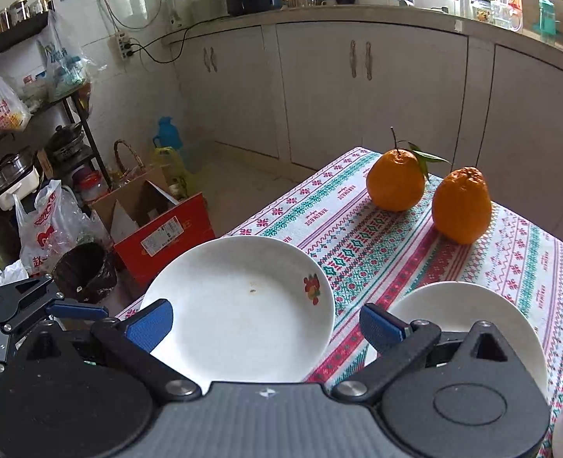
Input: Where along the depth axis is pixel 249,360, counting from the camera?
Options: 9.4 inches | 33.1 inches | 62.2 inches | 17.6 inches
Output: 9.4 inches
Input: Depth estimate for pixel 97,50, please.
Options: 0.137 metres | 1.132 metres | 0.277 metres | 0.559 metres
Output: 1.132 metres
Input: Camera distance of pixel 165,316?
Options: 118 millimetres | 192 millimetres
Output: 118 millimetres
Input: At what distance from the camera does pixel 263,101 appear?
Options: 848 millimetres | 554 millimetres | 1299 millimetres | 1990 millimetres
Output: 1299 millimetres
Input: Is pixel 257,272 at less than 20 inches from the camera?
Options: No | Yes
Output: Yes
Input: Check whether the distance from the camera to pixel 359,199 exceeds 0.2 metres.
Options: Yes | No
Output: Yes
